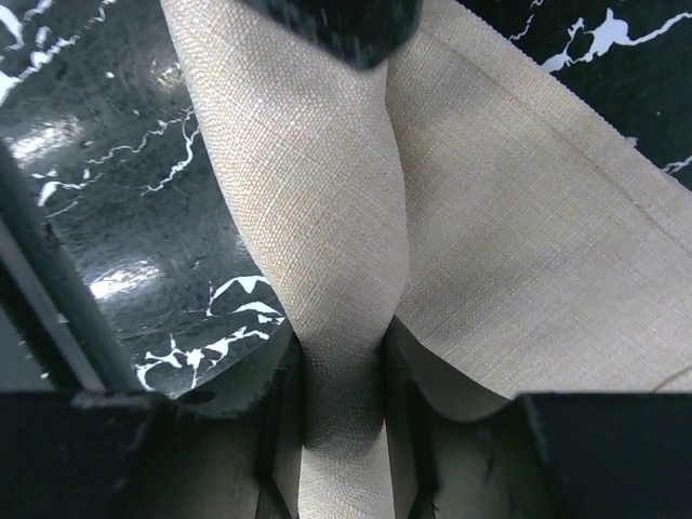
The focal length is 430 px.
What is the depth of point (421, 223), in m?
0.135
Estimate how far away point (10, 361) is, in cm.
18.7
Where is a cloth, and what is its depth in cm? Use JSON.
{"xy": [443, 189], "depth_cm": 13.0}
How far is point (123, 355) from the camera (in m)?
0.178
